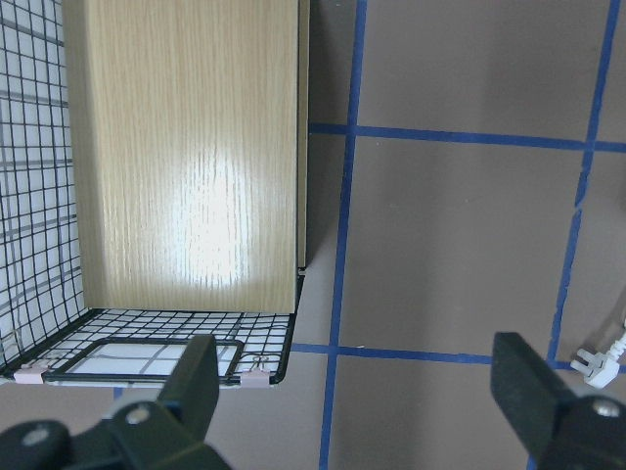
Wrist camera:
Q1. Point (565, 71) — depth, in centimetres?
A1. Point (565, 71) sits about 45.3 centimetres away.

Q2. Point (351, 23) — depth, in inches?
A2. Somewhere near 17.7 inches.

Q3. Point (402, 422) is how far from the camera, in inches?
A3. It's roughly 19.5 inches from the lens.

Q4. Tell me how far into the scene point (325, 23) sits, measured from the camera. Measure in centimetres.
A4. It's about 44.8 centimetres away.

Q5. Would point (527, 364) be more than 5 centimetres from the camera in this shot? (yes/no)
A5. Yes.

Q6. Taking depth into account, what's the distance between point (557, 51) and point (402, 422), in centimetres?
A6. My estimate is 41.9 centimetres.

